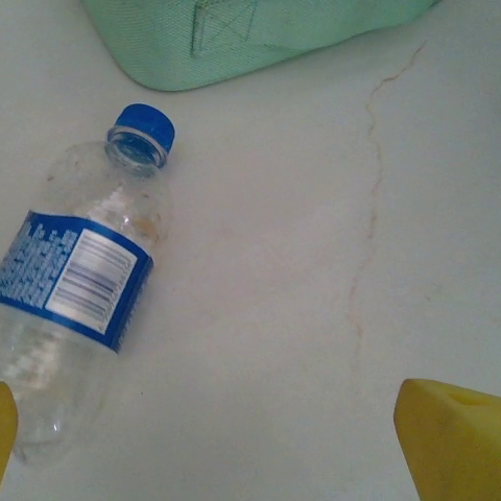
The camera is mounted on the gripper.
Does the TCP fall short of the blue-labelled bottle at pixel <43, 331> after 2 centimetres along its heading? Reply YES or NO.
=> YES
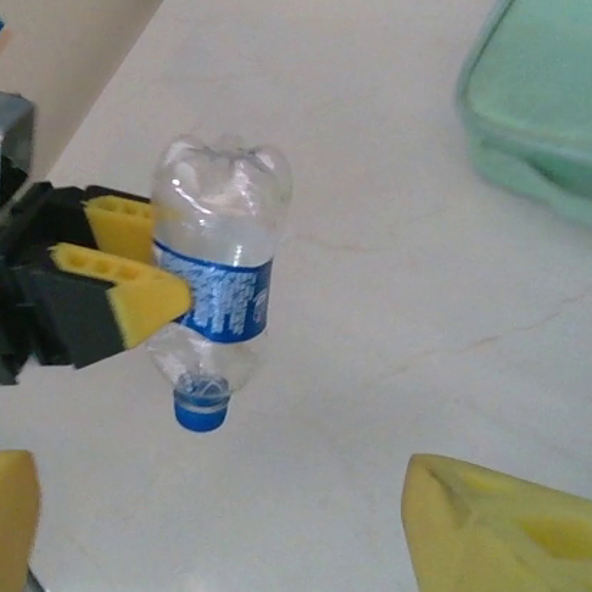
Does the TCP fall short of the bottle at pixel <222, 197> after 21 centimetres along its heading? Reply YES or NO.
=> NO
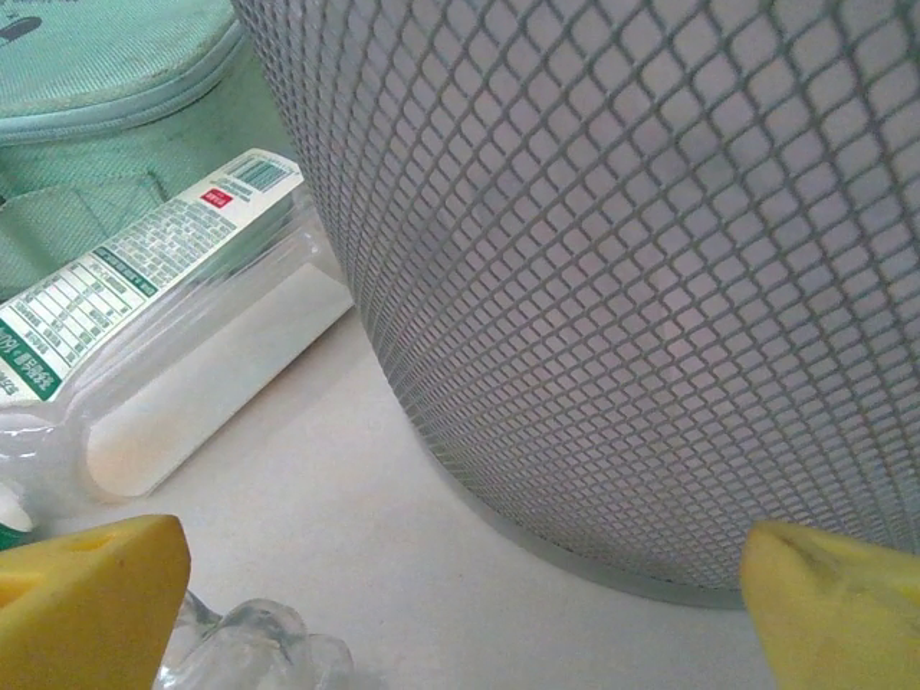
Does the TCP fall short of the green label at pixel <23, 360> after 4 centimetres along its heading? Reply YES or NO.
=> YES
